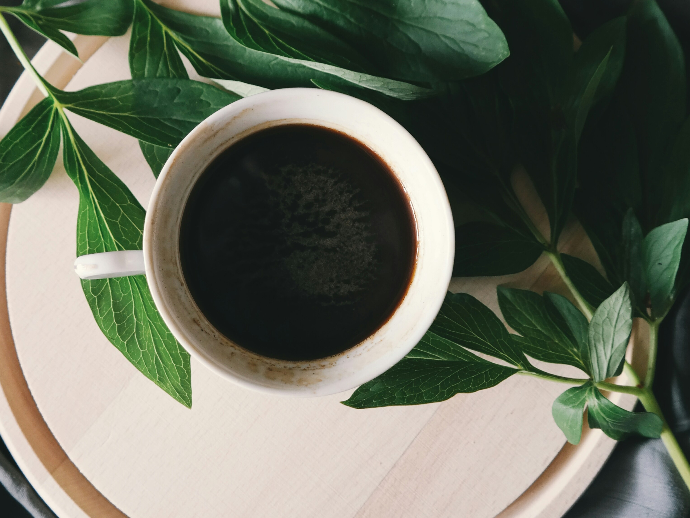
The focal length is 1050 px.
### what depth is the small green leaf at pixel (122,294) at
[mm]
Roughly 316 mm from the viewpoint.

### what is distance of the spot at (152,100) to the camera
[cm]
The spot at (152,100) sits about 31.1 cm away.

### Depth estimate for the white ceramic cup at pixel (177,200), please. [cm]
30.3 cm, roughly.

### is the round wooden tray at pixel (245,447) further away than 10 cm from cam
yes

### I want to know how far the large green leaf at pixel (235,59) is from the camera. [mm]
The depth is 321 mm.

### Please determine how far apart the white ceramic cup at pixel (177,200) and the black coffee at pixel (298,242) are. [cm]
Somewhere around 4.1 cm.

